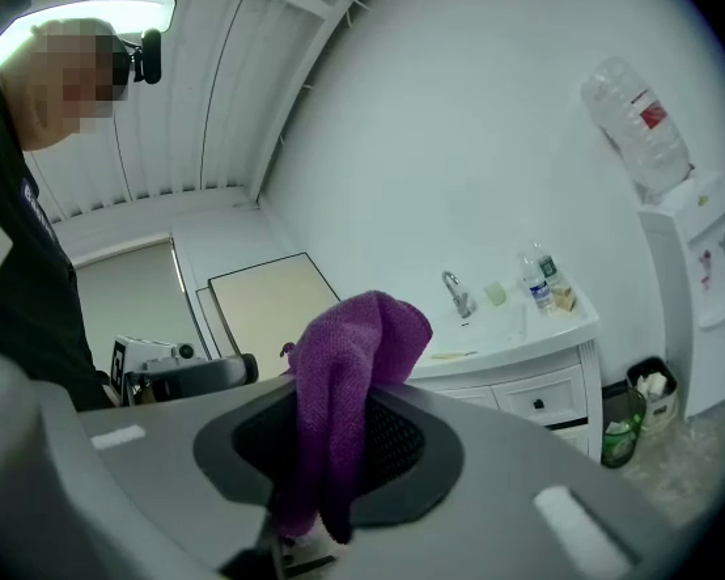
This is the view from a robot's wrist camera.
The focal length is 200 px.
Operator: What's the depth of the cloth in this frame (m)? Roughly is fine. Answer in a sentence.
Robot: I'd say 0.08 m.
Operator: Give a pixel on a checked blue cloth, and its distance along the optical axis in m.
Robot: I can't spot any checked blue cloth.
